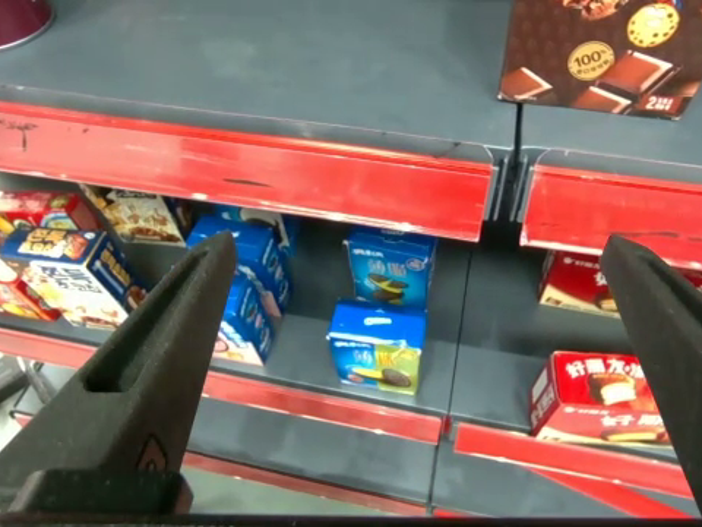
Check the photo: how much farther is the point at (148, 249) than the point at (559, 72)? Use centimeters. Format: JSON
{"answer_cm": 53.1}
Please determine how far apart the point at (514, 324) and the point at (559, 72) are. Use centimeters. Format: JSON
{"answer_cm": 44.9}
depth check: the point at (40, 444) vs the point at (373, 368), which is farther
Format: JSON
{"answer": "point at (373, 368)"}
The point at (27, 445) vs the point at (514, 324), which is nearer the lens? Format: JSON
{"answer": "point at (27, 445)"}
Is the point at (628, 393) less than 30 cm from the camera? Format: JSON
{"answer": false}
